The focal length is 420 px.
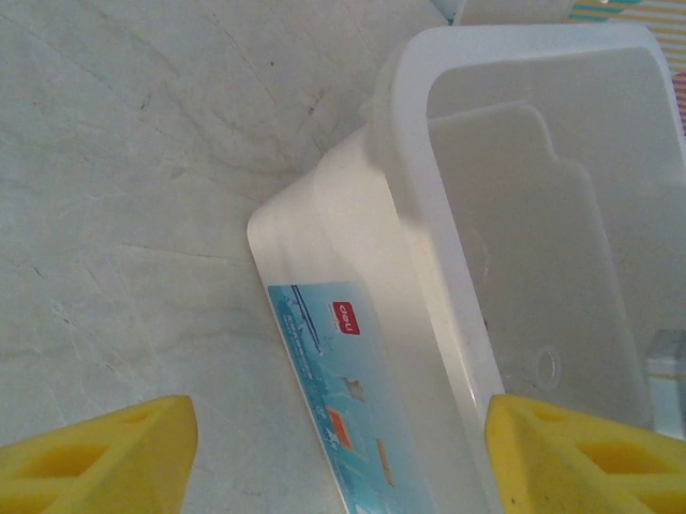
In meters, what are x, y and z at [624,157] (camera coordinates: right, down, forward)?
(0.181, -0.063, 0.262)

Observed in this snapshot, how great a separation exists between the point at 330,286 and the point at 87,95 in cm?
16.8

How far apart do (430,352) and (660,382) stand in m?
0.081

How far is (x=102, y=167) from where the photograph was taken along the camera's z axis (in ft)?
0.735

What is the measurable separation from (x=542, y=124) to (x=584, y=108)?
0.089ft

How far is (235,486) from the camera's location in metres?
0.248

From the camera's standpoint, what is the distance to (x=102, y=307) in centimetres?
21.8

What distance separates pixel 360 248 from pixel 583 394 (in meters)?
0.278

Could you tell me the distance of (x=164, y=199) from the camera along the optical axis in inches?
9.48

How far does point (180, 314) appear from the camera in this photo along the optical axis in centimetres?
24.0

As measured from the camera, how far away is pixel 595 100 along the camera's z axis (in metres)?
0.255

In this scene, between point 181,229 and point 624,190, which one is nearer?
point 181,229

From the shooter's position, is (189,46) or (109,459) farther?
(189,46)

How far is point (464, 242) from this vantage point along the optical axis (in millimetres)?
368

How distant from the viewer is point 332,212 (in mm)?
170

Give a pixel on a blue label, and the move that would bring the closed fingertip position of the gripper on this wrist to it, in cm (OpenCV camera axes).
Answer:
[344,406], offset (0.3, 4.3, 12.8)

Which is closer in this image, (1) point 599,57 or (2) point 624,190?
(1) point 599,57

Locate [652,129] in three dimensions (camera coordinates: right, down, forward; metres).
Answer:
(0.187, -0.077, 0.247)
